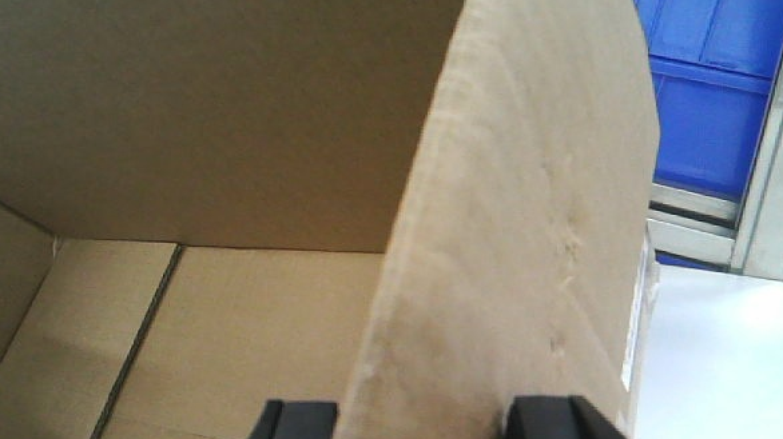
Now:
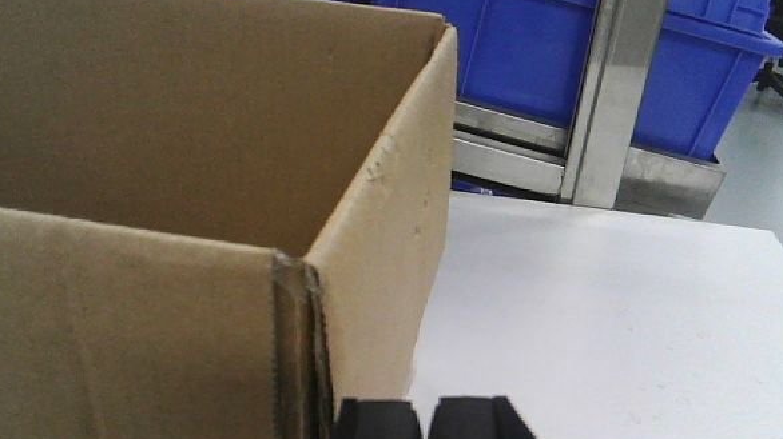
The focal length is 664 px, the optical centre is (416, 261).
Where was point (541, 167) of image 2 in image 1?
[711, 239]
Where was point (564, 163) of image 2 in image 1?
[735, 235]
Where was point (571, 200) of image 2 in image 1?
[741, 270]
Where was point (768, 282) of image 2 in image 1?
out of view
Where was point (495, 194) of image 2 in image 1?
[664, 262]
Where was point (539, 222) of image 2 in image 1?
[707, 293]
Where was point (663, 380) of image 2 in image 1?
out of view
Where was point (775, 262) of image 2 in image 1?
out of view
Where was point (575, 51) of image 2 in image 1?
[746, 131]
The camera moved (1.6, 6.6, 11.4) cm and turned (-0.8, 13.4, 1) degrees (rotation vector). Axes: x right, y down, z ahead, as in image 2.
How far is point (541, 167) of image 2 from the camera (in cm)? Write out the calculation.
In image 1: (711, 239)
Lens distortion: small
Without the rotation = (711, 239) rotated by (0.8, -13.4, -1) degrees = (539, 228)
Disparity in y = 228 - 167 = 61 px
Pixels from centre = 228 - 261 = -33 px
Depth = (focal length * move down - pixels from centre * move ahead) / disparity = (664 * 6.6 - (-33) * 11.4) / 61 = (4382.4 - (-376.2)) / 61 = 4758.6 / 61 = 78.0 cm
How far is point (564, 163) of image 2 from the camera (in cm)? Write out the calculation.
In image 1: (735, 235)
Lens distortion: small
Without the rotation = (735, 235) rotated by (0.8, -13.4, -1) degrees = (560, 224)
Disparity in y = 224 - 163 = 61 px
Pixels from centre = 224 - 261 = -37 px
Depth = (focal length * move down - pixels from centre * move ahead) / disparity = (664 * 6.6 - (-37) * 11.4) / 61 = (4382.4 - (-421.8)) / 61 = 4804.2 / 61 = 78.8 cm
